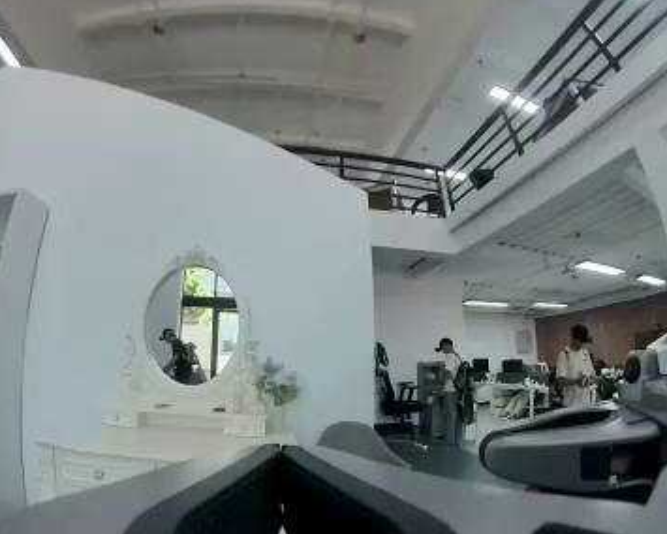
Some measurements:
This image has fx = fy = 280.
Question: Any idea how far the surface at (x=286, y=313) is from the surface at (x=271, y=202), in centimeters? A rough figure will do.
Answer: Roughly 61 centimeters in a straight line.

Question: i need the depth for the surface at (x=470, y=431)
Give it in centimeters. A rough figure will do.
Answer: The camera is 381 centimeters from the surface at (x=470, y=431).

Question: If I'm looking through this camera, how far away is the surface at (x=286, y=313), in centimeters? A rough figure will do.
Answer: Estimated at 134 centimeters.

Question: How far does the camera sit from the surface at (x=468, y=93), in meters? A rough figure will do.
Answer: 4.26 meters.

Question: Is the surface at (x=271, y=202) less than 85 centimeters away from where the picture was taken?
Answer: No

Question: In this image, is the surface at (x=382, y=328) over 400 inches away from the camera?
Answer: No

